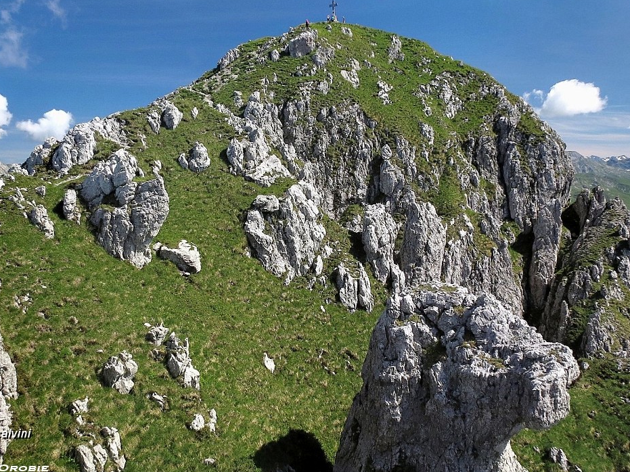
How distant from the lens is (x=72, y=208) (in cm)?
3696

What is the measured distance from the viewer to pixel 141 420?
82.8 ft

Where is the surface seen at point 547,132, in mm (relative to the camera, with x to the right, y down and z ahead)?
(51870, -23132, 78003)

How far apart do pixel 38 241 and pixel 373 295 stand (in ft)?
131

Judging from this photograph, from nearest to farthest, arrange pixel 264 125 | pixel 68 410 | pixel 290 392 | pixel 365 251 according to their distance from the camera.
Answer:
pixel 68 410, pixel 290 392, pixel 365 251, pixel 264 125

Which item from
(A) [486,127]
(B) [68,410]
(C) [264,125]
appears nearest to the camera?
(B) [68,410]

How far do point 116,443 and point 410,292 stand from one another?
23.1 metres

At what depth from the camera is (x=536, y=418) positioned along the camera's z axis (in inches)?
752

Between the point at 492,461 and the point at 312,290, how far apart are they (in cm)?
2795

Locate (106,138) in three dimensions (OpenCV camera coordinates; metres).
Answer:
(-28.68, -13.50, 48.09)

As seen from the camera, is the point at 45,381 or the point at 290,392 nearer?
the point at 45,381

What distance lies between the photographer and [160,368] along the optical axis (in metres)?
28.7

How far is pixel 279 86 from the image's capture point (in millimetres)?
72839

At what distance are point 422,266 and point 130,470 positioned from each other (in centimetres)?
4993

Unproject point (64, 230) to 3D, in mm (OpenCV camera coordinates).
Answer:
(-25389, -615, 35550)

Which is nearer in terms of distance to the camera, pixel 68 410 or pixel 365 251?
pixel 68 410

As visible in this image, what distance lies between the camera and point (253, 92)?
70120 millimetres

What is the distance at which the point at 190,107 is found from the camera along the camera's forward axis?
61.0 m

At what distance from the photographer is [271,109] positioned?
68.4m

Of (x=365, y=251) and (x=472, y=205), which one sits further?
(x=472, y=205)

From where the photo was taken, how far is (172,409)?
2676 cm

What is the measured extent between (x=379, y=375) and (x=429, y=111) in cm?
6922

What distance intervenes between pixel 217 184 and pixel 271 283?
17.1 metres
